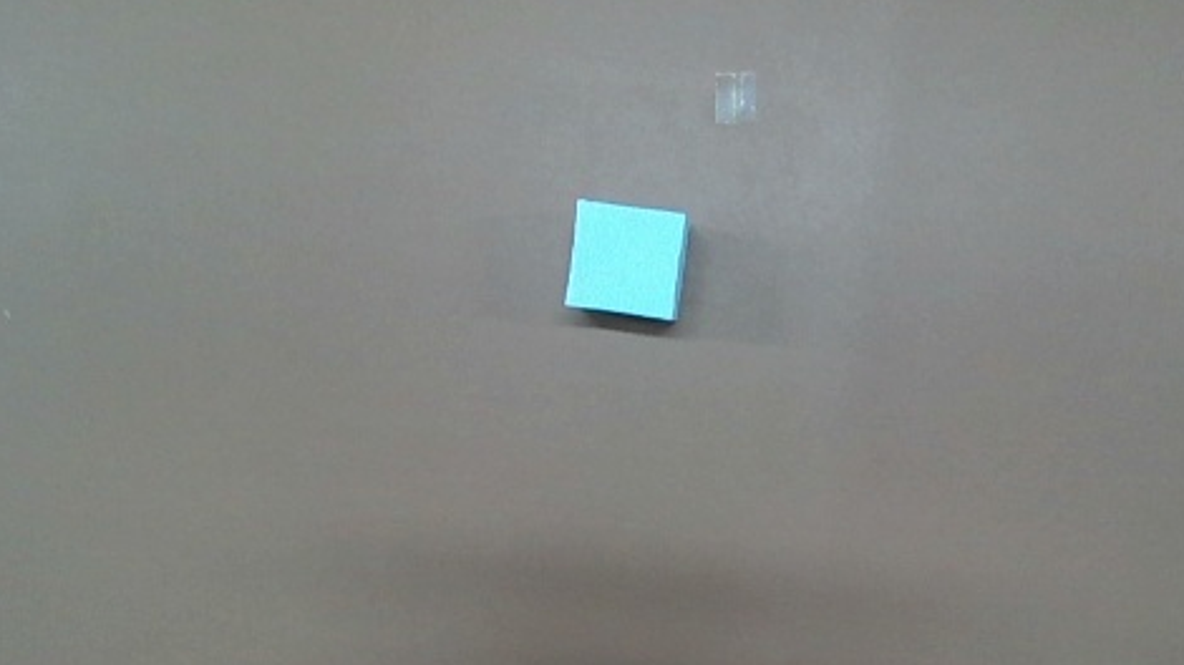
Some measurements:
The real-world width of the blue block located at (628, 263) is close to 6.3 cm.
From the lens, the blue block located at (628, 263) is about 56.1 cm away.
